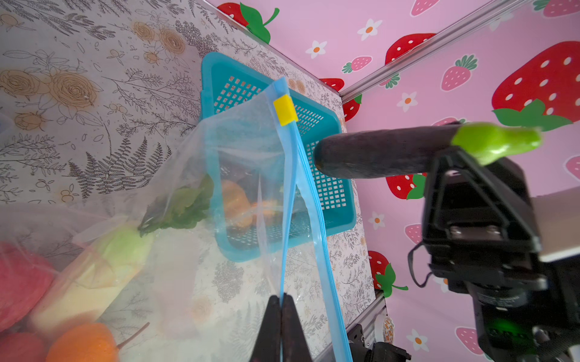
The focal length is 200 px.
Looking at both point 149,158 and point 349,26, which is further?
point 349,26

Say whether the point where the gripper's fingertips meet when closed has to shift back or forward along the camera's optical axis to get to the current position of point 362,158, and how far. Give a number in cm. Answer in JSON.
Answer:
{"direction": "forward", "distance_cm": 7.1}

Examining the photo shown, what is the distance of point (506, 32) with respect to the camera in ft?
1.753

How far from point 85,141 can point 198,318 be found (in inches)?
10.49

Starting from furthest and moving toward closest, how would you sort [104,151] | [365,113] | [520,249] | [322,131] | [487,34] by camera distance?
1. [365,113]
2. [487,34]
3. [322,131]
4. [104,151]
5. [520,249]

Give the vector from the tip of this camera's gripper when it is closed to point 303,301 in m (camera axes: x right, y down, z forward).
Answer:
(0.052, 0.184, 0.363)

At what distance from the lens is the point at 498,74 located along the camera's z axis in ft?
1.784

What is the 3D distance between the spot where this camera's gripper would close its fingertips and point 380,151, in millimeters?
130

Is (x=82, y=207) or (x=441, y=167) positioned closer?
(x=441, y=167)

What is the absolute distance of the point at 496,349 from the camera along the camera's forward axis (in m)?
0.214

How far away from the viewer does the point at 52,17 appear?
0.806ft

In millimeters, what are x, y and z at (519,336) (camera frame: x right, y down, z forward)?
(240, 137, 203)

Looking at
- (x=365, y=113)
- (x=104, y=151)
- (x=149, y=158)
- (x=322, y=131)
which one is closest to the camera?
(x=104, y=151)

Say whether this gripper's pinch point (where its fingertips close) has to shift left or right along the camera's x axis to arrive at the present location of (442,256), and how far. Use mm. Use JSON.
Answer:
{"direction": "right", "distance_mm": 141}

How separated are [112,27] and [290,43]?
0.422m

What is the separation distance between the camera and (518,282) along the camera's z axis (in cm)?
14.3

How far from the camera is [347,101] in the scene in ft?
2.784

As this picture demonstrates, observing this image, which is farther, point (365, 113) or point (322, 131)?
point (365, 113)

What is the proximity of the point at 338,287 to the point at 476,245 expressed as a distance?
45.5 centimetres

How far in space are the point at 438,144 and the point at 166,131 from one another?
0.340 meters

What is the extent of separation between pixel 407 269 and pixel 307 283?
0.435 meters

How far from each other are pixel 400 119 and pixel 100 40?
0.794m

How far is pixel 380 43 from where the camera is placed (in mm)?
625

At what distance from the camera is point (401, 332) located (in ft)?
2.322

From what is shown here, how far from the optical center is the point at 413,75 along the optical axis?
2.241 feet

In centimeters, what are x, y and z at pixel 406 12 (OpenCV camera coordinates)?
(33.2, -44.0, 53.8)

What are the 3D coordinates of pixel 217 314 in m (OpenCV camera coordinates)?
(-0.101, 0.182, 0.319)
